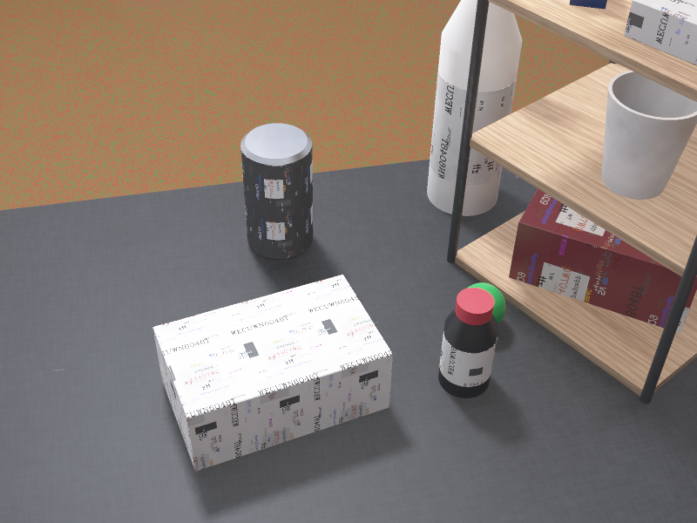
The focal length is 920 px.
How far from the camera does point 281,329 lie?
2.453 ft

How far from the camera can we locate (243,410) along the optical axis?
699 millimetres

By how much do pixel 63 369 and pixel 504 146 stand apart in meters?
0.431

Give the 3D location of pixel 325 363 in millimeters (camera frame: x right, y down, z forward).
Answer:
(-18, 80, 721)

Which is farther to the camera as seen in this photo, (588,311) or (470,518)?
(588,311)

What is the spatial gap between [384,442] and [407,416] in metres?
0.034

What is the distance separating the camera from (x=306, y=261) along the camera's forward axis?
0.911 metres

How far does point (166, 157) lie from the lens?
234.5 cm

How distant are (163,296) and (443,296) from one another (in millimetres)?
265

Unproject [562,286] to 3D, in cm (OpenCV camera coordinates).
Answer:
(20.0, 2.3, 86.2)

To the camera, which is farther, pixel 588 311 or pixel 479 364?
pixel 588 311

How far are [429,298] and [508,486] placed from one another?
216 millimetres

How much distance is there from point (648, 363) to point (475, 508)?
220 mm

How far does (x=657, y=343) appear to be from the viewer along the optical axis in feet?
2.708

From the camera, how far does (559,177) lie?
776mm

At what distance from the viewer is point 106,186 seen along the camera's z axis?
225.0 centimetres

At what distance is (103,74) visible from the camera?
2643mm

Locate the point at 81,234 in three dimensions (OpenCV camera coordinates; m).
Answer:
(-0.271, -0.028, 0.936)

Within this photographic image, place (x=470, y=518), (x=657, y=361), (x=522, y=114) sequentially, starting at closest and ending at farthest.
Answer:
1. (x=470, y=518)
2. (x=657, y=361)
3. (x=522, y=114)

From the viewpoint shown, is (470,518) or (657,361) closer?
(470,518)

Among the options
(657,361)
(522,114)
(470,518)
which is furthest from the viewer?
(522,114)

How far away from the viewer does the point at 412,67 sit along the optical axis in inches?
106.43

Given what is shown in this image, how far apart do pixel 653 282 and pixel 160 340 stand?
428 millimetres
